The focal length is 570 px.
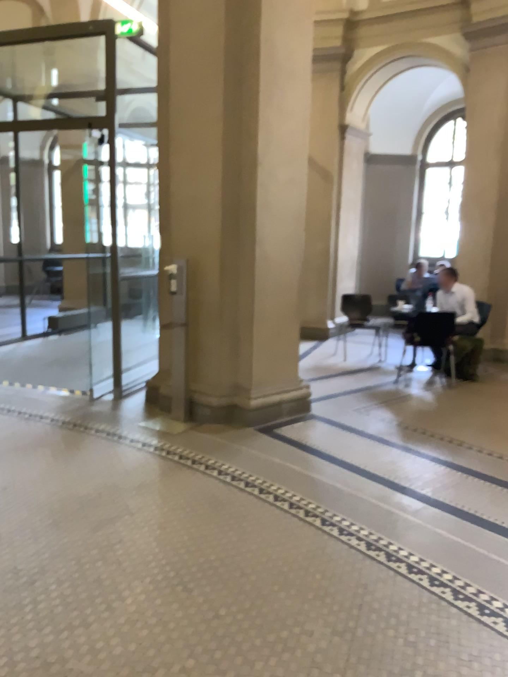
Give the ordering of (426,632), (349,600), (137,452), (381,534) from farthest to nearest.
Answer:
(137,452) → (381,534) → (349,600) → (426,632)

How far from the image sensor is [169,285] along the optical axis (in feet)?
15.9

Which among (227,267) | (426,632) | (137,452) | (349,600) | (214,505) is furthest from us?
(227,267)

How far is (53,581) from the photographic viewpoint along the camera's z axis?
2506mm

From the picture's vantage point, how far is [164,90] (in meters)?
4.63

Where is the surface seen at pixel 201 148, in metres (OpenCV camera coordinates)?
(-0.43, -1.49, 4.51)

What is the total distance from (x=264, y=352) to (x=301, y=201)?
4.25ft

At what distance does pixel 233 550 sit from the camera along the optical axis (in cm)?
279

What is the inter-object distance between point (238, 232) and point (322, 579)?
2.78 m

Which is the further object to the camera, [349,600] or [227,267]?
[227,267]

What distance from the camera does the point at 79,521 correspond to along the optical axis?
120 inches

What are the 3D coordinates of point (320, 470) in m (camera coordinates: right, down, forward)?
(0.43, 0.89, 3.78)

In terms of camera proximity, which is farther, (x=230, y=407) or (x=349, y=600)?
(x=230, y=407)

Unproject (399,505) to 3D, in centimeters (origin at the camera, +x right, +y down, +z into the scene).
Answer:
(84, 98, 332)

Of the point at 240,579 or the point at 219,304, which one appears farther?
the point at 219,304

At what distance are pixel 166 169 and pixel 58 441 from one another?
2.35m

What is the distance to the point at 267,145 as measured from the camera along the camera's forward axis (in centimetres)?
443

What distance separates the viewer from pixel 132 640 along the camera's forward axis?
2.16 metres

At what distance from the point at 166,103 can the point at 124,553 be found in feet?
11.5

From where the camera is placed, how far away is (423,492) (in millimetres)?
3502

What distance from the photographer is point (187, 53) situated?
4449 millimetres

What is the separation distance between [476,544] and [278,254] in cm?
263

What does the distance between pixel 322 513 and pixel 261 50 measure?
3323 millimetres
